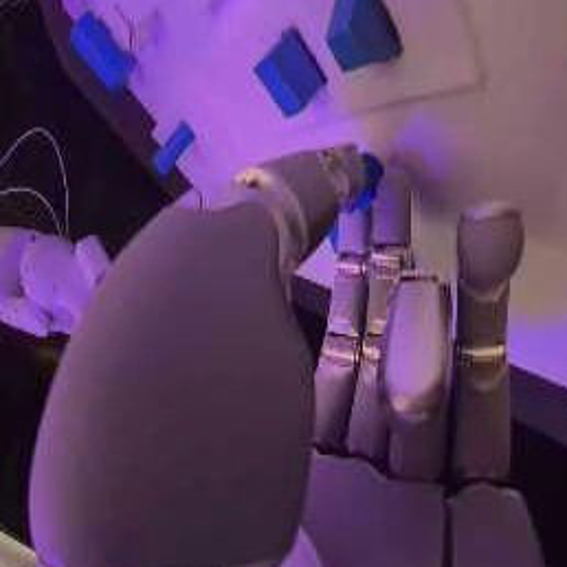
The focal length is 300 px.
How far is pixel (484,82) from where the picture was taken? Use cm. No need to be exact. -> Its depth is about 7 centimetres.
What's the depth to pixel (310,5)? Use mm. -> The camera is 85 millimetres from pixel (310,5).
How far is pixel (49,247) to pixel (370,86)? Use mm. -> That's roughly 402 millimetres.
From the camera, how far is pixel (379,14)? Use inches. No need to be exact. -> Approximately 3 inches.
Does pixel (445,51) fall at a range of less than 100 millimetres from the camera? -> yes
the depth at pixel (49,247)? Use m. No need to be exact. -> The depth is 0.32 metres.
